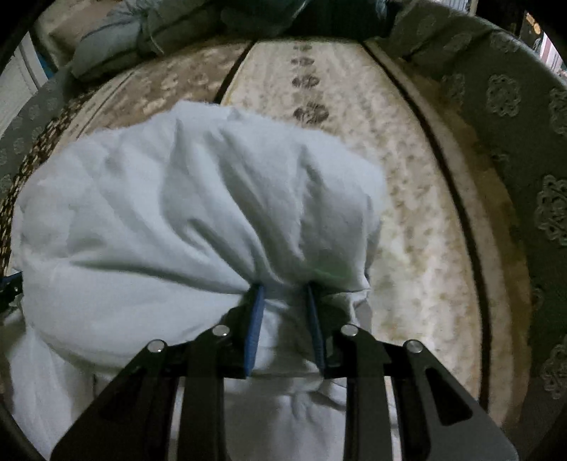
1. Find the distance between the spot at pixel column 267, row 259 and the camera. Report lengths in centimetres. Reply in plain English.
Seen from the camera, the spot at pixel column 267, row 259 lies at a depth of 11.6 centimetres.
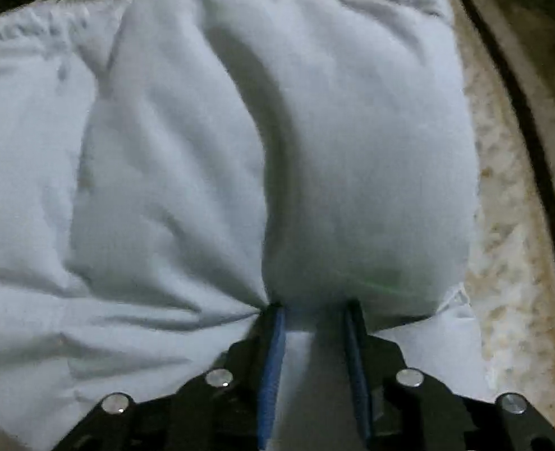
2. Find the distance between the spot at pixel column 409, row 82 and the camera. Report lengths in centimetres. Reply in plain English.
Seen from the camera, the spot at pixel column 409, row 82 lies at a depth of 9.6 centimetres.
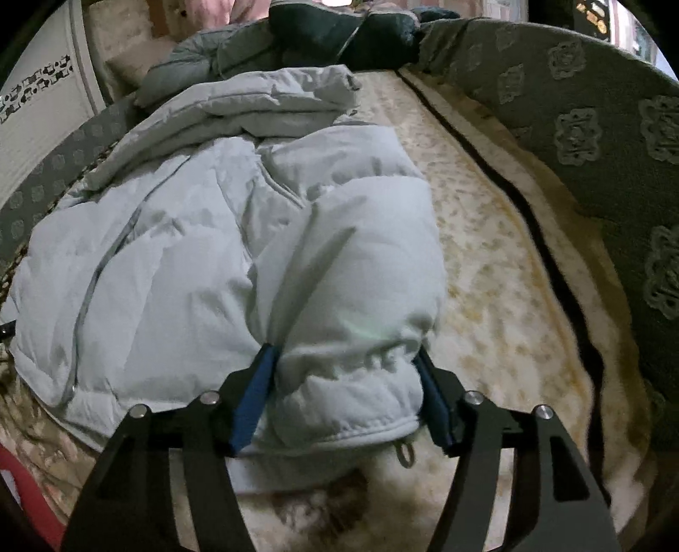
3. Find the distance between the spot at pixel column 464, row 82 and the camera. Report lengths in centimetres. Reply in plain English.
Seen from the camera, the spot at pixel column 464, row 82 lies at a depth of 38.0 centimetres.
